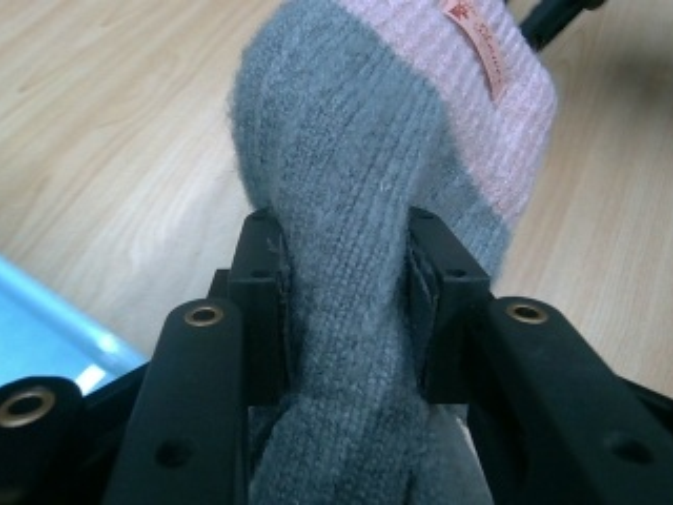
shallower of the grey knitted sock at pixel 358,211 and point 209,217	the grey knitted sock at pixel 358,211
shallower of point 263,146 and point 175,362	point 175,362
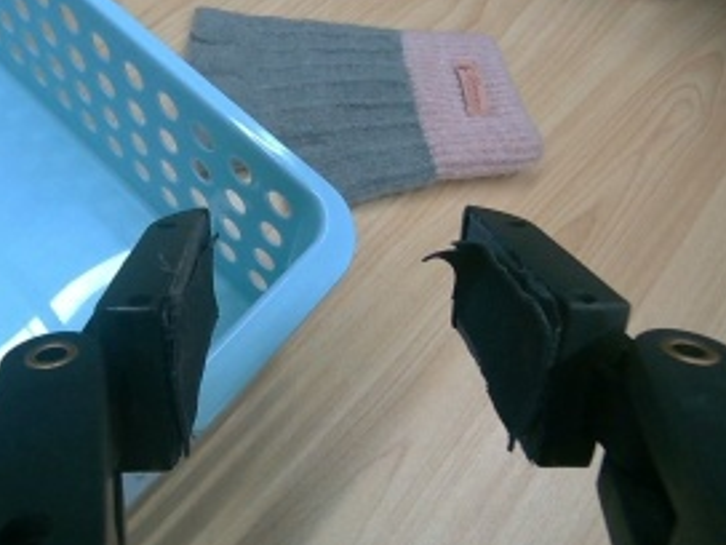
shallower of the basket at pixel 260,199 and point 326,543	the basket at pixel 260,199
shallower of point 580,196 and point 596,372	point 596,372
